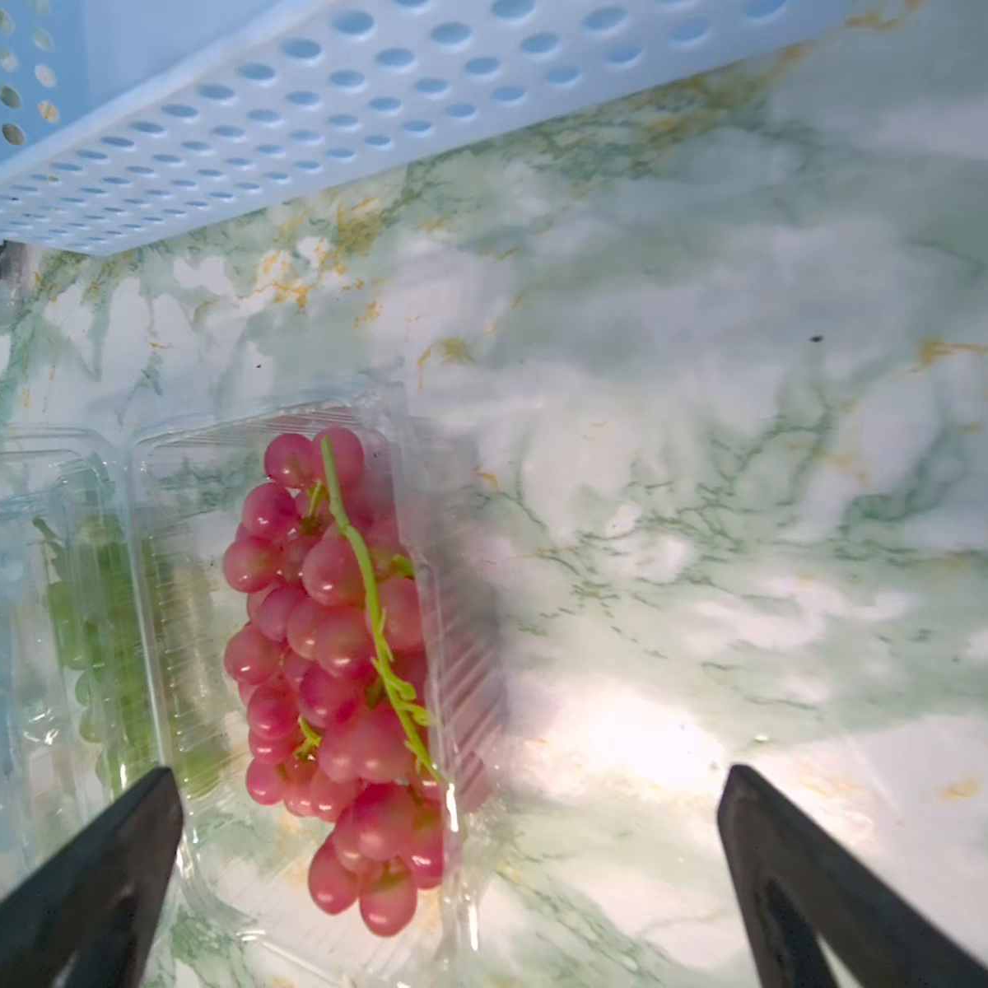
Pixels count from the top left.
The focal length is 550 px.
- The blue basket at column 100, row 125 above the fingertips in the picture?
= Yes
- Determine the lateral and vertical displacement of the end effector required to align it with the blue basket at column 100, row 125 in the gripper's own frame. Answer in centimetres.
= 9.1 to the left, then 10.2 up
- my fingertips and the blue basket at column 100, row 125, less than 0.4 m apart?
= Yes
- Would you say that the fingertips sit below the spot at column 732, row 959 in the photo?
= No
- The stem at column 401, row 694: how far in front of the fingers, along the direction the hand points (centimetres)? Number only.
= 4.6
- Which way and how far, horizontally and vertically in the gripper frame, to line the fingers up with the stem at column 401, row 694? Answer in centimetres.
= 1.0 to the left, then 2.5 down
